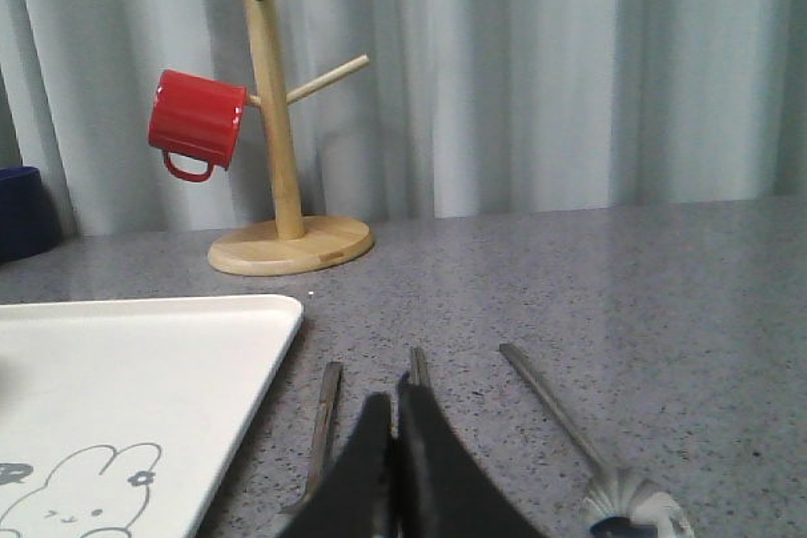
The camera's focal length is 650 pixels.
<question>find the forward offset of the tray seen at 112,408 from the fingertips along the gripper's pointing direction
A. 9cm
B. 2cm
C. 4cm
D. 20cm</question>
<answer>D.</answer>
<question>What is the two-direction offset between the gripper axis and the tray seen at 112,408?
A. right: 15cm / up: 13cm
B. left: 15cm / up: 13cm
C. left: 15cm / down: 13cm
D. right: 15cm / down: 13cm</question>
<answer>C.</answer>
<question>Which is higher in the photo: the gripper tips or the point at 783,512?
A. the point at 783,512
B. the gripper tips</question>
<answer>B.</answer>
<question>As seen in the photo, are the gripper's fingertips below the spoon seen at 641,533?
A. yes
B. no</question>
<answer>B.</answer>
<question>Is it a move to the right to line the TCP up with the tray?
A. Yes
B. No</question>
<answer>B.</answer>
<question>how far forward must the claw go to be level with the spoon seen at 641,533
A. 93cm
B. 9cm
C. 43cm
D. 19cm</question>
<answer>B.</answer>
